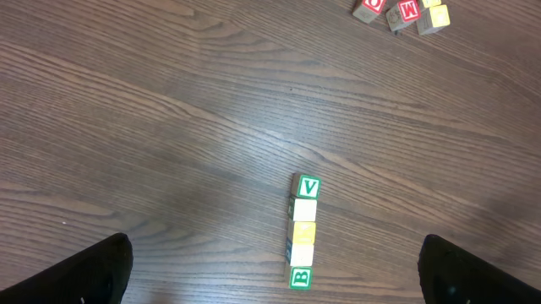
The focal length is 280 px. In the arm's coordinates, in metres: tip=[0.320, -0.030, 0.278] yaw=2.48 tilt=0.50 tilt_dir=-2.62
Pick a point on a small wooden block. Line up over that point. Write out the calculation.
Small wooden block: pixel (303, 207)
Going straight down, the gripper lands at: (227, 178)
Gap right in the picture ≈ 0.097 m
Gap up in the picture ≈ -0.036 m
Picture right, in the arm's axes = (cos(yaw), sin(yaw)) = (cos(2.48), sin(2.48)) = (-0.789, 0.614)
Picture up, in the arm's axes = (-sin(yaw), cos(yaw)) = (-0.614, -0.789)
Move = gap right · picture right + gap up · picture up = 0.097 · (-0.789, 0.614) + (-0.036) · (-0.614, -0.789) = (-0.054, 0.088) m
New position = tip + move = (0.320, -0.030) + (-0.054, 0.088) = (0.266, 0.058) m
Distance to move = √((-0.054)² + 0.088²) = 0.103 m
Lined up before the move (within 0.02 m)? 0.103 ≥ 0.02, so no
